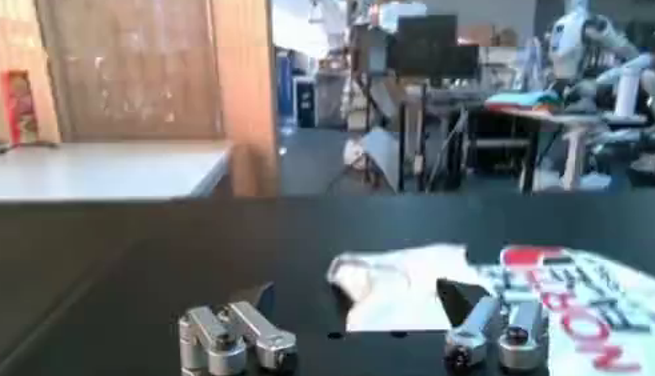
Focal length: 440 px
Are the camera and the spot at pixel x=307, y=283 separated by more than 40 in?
no
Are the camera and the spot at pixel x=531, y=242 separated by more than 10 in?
yes
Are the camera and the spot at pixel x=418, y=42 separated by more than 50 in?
yes
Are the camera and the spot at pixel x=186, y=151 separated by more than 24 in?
yes
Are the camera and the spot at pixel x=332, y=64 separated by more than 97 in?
yes
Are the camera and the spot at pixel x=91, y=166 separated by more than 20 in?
yes
